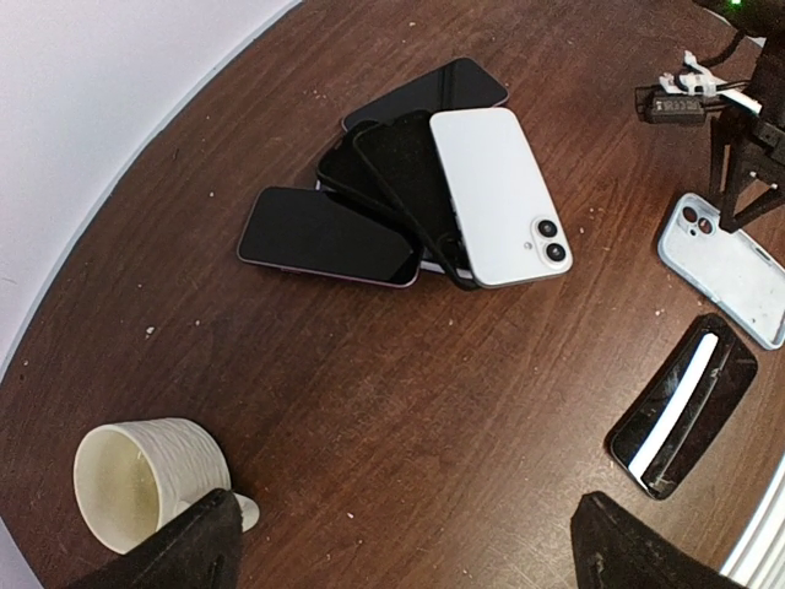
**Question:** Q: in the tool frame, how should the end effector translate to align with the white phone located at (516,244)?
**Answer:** right 7.1 centimetres, up 1.7 centimetres

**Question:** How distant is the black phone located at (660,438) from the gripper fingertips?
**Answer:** 25.5 centimetres

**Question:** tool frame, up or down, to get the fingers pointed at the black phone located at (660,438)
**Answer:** down

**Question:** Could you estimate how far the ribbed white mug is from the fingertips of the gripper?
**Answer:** 30.6 centimetres

